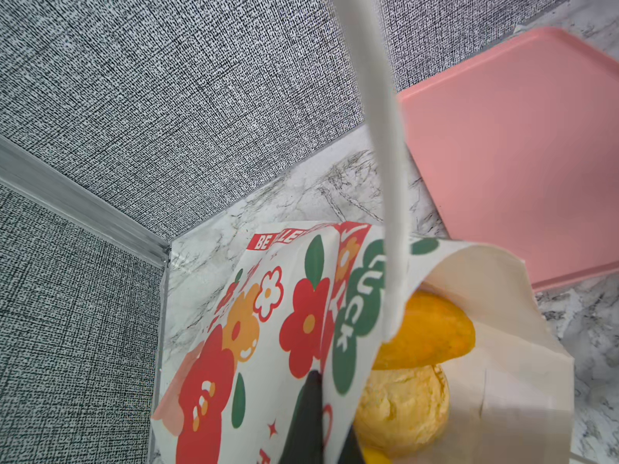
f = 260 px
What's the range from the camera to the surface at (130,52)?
38.2 centimeters, roughly.
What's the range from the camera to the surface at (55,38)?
35.3 centimeters, roughly.
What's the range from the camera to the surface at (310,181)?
47.7 centimeters, roughly.
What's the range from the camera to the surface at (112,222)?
51.6 centimeters, roughly.
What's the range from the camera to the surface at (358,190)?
41.6 centimeters, roughly.
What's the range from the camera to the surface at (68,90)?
39.0 centimeters, roughly.
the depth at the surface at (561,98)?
Its depth is about 34.1 centimeters.
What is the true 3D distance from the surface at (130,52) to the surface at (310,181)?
It comes to 30.9 centimeters.
